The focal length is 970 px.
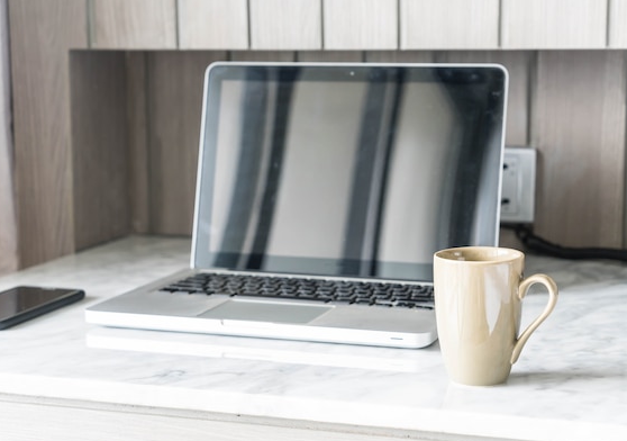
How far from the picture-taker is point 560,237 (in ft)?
4.65

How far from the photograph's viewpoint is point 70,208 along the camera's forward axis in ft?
4.79

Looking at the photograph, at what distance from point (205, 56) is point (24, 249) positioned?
40 centimetres

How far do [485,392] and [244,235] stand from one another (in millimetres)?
510

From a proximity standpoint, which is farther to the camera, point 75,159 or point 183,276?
point 75,159

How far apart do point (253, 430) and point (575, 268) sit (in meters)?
0.64

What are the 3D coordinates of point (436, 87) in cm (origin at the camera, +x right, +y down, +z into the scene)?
(15, -17, 122)

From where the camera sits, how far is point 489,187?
1.19 m

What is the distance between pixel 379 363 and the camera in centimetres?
92

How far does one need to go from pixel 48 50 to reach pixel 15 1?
3.2 inches

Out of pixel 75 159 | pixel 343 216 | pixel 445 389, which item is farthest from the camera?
pixel 75 159

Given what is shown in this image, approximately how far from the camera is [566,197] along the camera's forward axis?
1.41 m

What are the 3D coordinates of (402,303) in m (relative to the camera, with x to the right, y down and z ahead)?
(0.10, 0.09, 1.07)

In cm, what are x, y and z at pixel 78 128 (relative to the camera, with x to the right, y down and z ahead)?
(-35, -14, 146)

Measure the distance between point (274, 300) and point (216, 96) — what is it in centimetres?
33

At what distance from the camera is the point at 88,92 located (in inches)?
58.3

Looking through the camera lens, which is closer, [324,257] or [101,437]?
[101,437]

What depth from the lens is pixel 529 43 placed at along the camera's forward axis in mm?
1198

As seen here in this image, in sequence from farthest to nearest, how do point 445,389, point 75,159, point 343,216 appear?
point 75,159 → point 343,216 → point 445,389

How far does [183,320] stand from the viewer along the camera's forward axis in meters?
1.02

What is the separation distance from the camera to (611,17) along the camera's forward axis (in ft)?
3.81

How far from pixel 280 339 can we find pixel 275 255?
27cm
